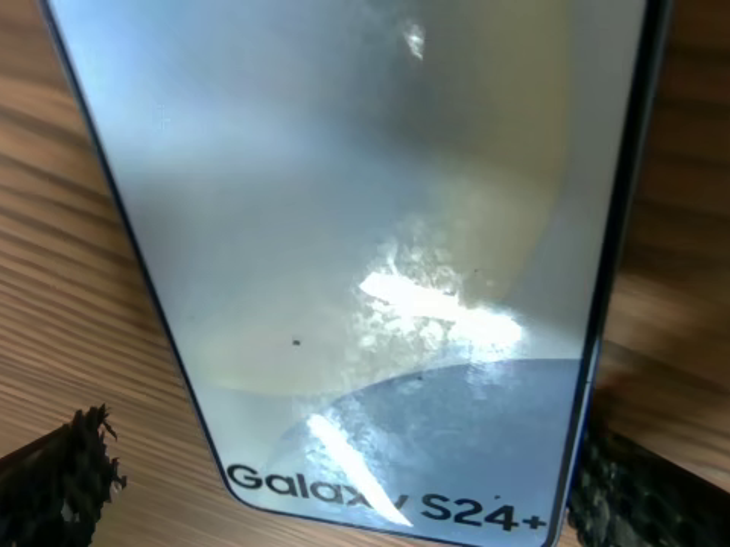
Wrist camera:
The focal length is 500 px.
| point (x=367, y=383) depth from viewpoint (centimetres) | 8.2 |
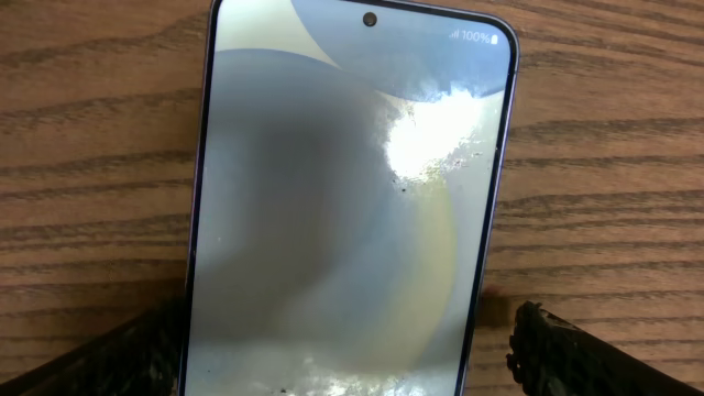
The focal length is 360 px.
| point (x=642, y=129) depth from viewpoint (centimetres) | 10.1 |
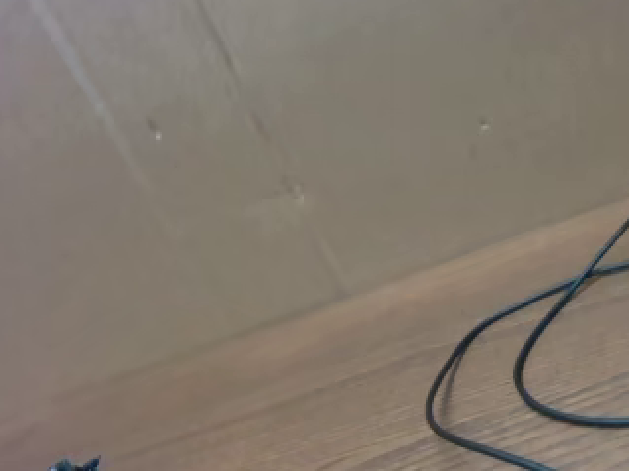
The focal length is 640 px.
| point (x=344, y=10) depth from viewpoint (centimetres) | 56.9 |
